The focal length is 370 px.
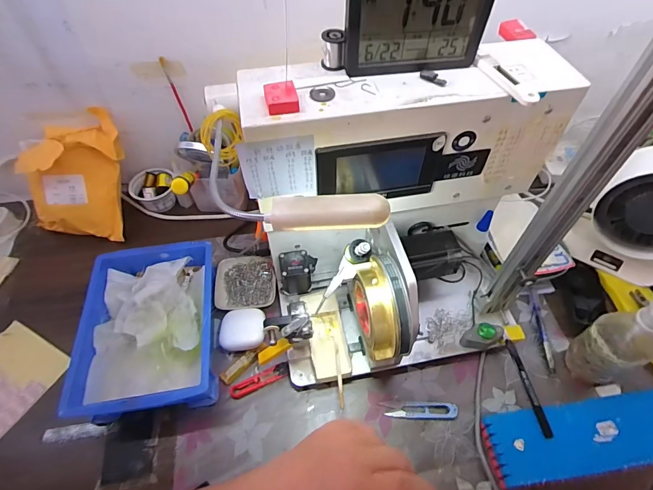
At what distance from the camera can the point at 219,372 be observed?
22.15 inches

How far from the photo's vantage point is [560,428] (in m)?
0.481

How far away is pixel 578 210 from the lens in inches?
15.70

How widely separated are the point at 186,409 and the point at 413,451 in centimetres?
31.9

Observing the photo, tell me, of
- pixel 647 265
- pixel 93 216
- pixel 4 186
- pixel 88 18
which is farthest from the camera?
pixel 4 186

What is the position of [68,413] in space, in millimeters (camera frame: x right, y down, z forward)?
(-318, 207, 460)

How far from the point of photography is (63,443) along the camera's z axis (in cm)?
50.8

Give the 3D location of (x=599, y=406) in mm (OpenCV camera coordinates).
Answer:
(366, 217, 502)

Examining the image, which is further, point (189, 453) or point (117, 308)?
point (117, 308)

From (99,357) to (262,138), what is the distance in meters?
0.413

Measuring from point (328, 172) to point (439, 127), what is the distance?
123 mm

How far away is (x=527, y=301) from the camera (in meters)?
0.615

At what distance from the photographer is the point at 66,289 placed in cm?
71.2

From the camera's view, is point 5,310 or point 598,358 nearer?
point 598,358

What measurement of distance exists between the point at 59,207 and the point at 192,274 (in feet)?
0.995

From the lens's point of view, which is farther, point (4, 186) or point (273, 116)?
point (4, 186)

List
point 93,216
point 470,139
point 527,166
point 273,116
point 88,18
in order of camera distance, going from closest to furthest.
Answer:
1. point 273,116
2. point 470,139
3. point 527,166
4. point 88,18
5. point 93,216

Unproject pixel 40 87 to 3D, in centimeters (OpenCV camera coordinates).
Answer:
(-47.4, -26.1, 61.9)

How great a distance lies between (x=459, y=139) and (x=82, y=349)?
0.557m

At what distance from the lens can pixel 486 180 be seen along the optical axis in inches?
18.20

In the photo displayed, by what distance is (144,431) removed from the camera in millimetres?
515

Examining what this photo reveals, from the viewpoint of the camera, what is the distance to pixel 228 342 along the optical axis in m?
0.571

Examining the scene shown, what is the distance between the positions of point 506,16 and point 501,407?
2.025ft
